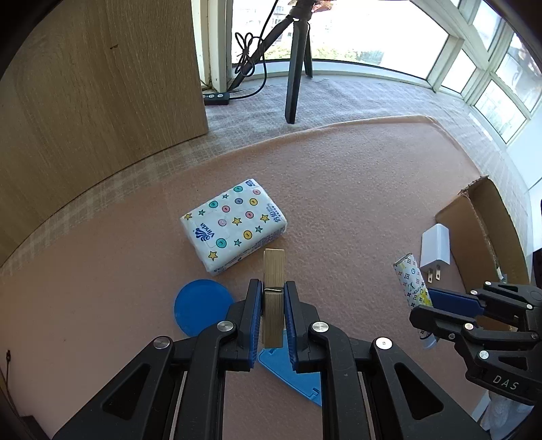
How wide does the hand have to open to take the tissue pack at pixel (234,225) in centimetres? 7.4
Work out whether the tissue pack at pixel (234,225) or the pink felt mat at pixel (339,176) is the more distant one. pink felt mat
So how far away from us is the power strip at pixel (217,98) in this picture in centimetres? 26.6
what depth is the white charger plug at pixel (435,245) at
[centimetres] 17.0
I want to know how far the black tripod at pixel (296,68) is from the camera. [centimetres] 21.6
